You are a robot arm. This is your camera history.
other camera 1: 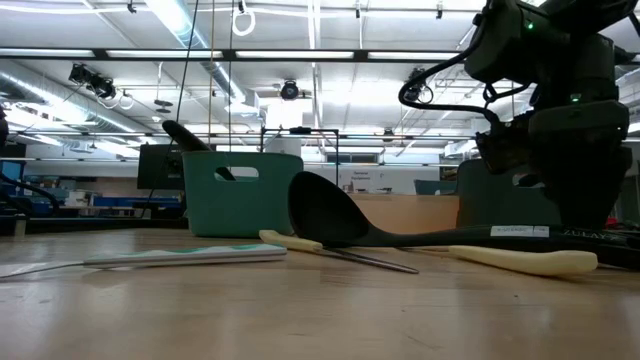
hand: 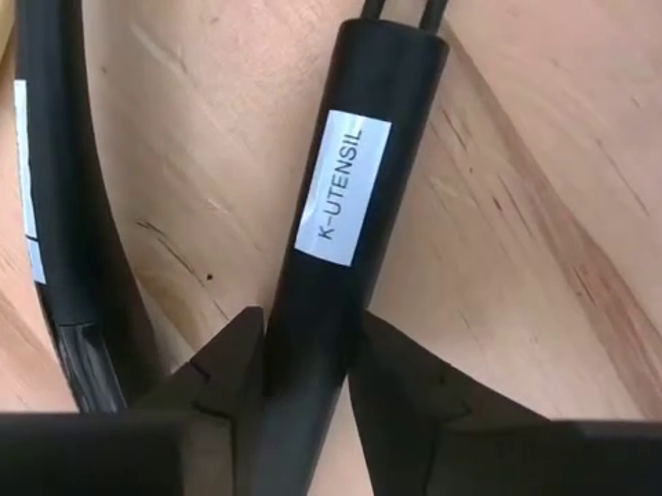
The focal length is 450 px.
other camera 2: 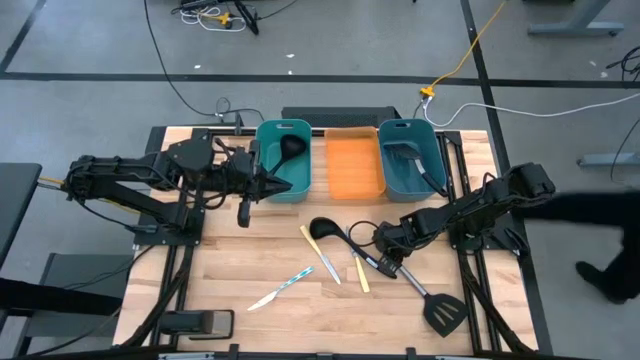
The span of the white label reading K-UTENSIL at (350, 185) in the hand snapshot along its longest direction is 3 cm.
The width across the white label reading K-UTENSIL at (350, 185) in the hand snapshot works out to 1 cm.
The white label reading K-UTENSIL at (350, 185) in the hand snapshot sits 8 cm from the camera.
